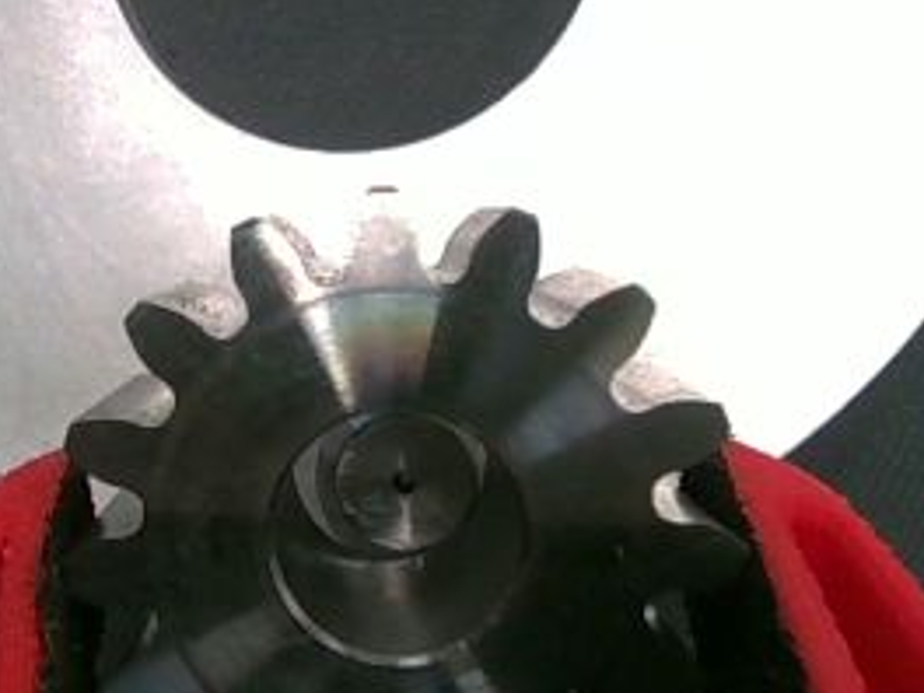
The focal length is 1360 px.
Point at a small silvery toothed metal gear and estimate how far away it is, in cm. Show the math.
Position in the image: (418, 544)
Endpoints: (92, 539), (733, 539)
Size in pixels = 733 - 92 = 641 px
True size ≈ 4.0 cm
Depth = focal length · true size / size in pixels = 1360 · 4.0 / 641 = 8.5 cm
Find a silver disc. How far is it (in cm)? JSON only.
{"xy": [768, 124], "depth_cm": 12.7}
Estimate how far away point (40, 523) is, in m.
0.086
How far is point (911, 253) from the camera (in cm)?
12.4
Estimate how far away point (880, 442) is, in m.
0.130
